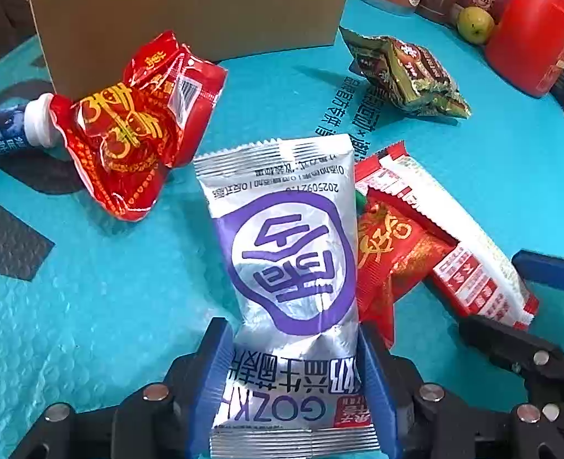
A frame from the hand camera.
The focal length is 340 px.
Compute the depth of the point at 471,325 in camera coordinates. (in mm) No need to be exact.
Estimated at 139 millimeters.
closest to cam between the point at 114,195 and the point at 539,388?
Closer: the point at 539,388
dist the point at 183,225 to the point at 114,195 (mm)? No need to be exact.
Approximately 36 millimeters.
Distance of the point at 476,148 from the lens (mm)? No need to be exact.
The depth is 231 millimeters.
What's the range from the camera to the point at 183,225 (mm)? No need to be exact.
Its depth is about 159 millimeters.
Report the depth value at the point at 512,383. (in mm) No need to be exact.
The depth is 138 millimeters.
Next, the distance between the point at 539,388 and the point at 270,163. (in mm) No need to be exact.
roughly 136 millimeters
